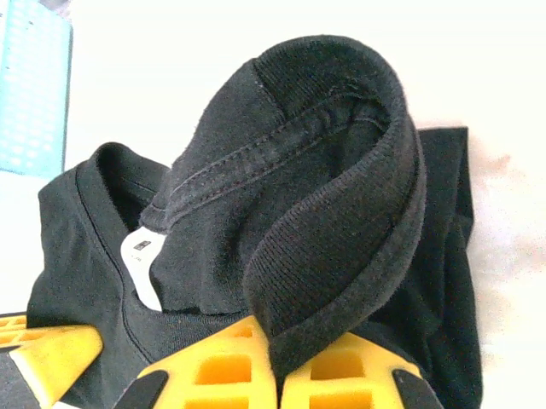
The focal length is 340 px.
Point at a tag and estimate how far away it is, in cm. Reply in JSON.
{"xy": [137, 263], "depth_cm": 12.6}
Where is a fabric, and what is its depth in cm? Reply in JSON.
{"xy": [281, 149], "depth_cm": 8.5}
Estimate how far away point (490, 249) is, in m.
0.161
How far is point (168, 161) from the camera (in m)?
0.311
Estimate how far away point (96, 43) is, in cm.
44.4
